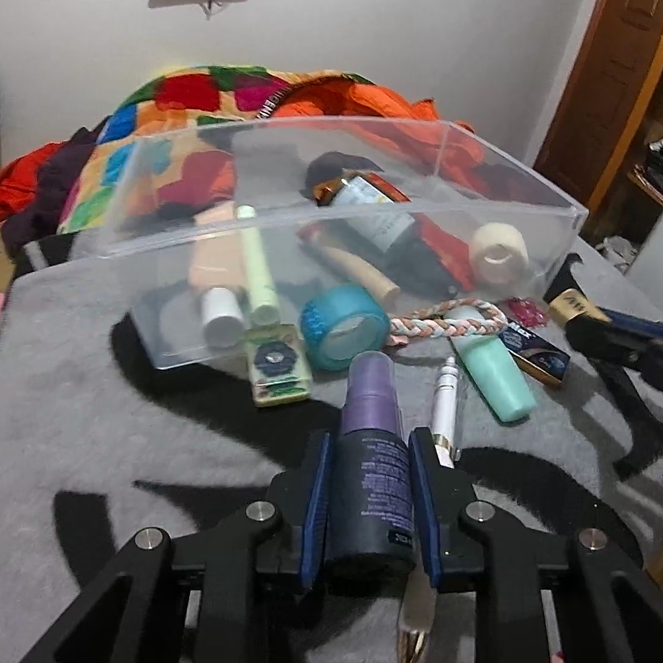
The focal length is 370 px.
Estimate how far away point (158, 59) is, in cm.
102.2
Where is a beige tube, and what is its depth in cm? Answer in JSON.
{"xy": [312, 234], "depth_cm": 13.9}
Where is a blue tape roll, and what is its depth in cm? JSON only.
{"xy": [342, 322], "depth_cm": 15.7}
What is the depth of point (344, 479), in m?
0.10
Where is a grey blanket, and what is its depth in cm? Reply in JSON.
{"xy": [75, 459], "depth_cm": 11.8}
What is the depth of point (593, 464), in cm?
15.9
